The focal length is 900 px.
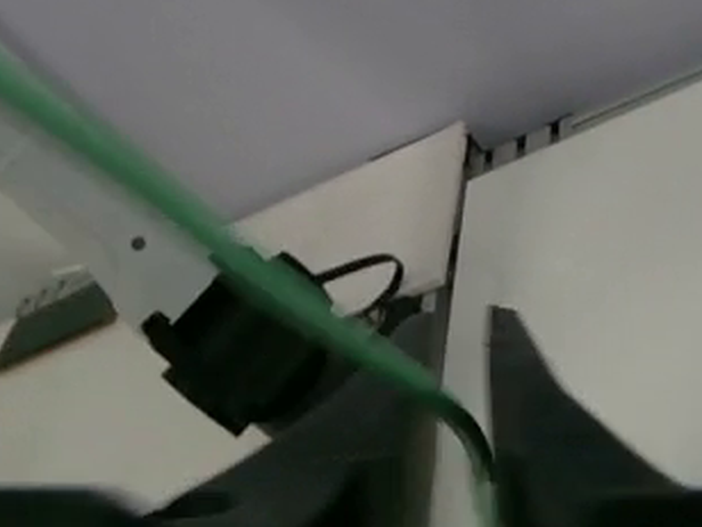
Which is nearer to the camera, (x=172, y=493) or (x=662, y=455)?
(x=662, y=455)

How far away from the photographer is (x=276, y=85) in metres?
0.74

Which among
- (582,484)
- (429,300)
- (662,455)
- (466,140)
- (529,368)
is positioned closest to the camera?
(582,484)

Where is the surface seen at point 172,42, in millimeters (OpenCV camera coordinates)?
(-139, -174, 729)

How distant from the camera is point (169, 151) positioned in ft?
2.65

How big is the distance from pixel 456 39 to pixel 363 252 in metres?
0.17

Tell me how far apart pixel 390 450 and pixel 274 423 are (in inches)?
16.36

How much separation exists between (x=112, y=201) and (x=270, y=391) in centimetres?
12.0

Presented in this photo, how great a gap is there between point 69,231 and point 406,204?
30.7cm

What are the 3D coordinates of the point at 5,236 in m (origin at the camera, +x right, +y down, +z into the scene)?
(-0.351, -0.030, 0.991)

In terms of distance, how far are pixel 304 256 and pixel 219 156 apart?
0.13 metres

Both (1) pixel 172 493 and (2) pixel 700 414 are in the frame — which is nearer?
(2) pixel 700 414

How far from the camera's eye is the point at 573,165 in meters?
0.60

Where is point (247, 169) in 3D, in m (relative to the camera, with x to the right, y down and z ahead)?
(-0.088, -0.082, 0.807)

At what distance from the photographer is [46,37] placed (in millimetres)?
749

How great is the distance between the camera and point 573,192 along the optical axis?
1.901ft

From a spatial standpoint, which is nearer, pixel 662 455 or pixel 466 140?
pixel 662 455

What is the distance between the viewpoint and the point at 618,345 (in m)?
0.46

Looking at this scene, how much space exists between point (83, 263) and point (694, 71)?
0.43m

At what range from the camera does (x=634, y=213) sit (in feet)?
1.72

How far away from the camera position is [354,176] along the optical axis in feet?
2.55

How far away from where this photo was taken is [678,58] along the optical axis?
2.075 feet

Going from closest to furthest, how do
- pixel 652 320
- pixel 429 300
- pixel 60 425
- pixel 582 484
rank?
pixel 582 484 < pixel 652 320 < pixel 429 300 < pixel 60 425
